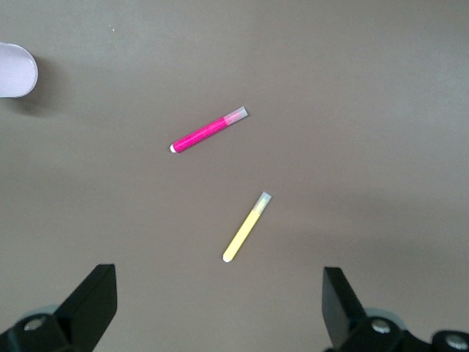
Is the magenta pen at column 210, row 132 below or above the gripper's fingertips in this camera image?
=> above
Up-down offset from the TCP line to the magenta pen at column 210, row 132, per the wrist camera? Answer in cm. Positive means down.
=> -3.7
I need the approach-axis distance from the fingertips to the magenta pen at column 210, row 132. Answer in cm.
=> 39.5
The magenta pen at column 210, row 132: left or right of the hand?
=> left
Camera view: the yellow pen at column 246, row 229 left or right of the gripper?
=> right
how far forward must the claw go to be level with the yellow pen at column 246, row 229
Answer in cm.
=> 39.9
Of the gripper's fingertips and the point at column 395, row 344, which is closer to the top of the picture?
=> the gripper's fingertips
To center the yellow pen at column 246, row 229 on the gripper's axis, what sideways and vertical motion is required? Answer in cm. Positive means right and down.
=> (1.5, 12.2)
